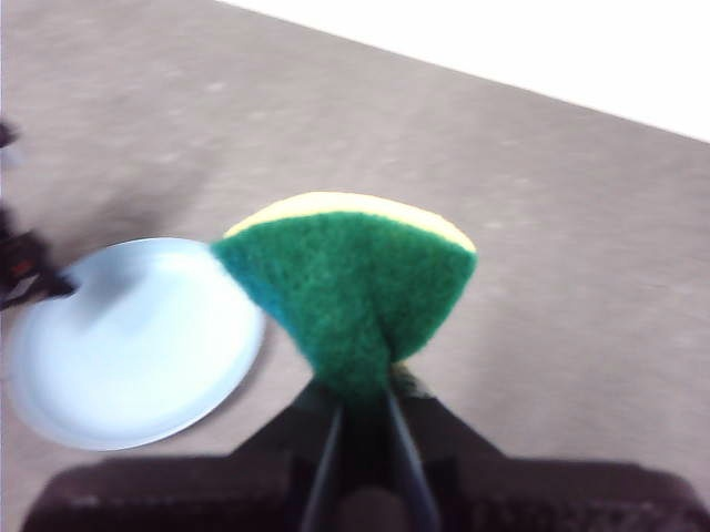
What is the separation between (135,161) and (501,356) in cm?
45.3

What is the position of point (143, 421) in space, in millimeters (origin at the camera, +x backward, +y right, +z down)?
(-400, -175, 125)

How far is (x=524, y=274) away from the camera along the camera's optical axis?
531 millimetres

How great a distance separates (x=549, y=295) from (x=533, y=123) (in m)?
0.28

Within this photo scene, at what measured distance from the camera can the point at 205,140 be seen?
60.6 cm

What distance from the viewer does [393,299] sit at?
0.11m

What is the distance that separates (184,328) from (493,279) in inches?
12.14

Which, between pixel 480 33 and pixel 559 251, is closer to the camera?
pixel 559 251

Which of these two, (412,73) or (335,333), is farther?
(412,73)

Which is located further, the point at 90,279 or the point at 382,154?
the point at 382,154

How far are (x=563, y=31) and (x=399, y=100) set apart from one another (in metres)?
0.23

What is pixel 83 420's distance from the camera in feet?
1.29

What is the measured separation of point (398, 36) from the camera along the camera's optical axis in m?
0.74

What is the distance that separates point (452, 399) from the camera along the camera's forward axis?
17.47 inches

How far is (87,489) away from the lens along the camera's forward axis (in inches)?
2.10

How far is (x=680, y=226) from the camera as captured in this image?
0.59 metres

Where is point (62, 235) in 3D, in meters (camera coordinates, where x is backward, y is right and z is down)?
(-0.506, -0.303, -0.029)
